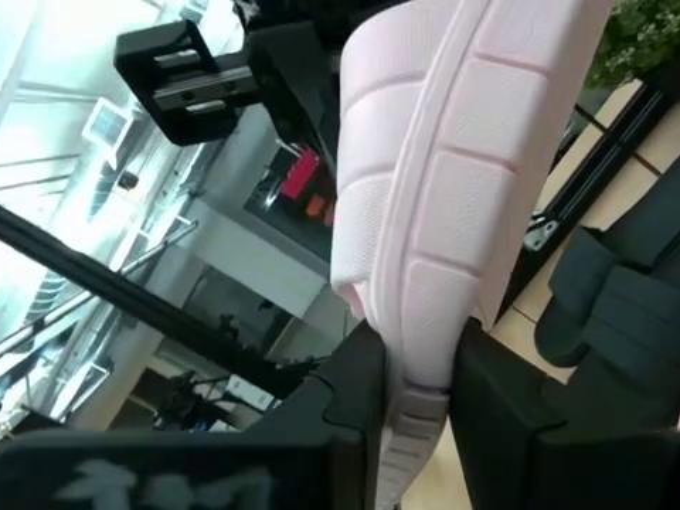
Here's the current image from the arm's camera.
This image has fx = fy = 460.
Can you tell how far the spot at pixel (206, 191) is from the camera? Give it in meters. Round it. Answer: From where the picture was taken, the spot at pixel (206, 191) is about 4.83 m away.
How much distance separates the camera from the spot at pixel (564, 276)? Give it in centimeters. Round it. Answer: Relative to the camera, the spot at pixel (564, 276) sits at a depth of 41 cm.
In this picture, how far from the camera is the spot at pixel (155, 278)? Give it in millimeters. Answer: The spot at pixel (155, 278) appears at a camera distance of 4764 mm.
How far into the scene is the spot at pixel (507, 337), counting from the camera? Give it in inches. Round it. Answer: The spot at pixel (507, 337) has a depth from the camera of 25 in.
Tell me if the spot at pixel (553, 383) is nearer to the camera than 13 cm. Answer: yes
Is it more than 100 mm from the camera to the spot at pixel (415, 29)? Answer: no
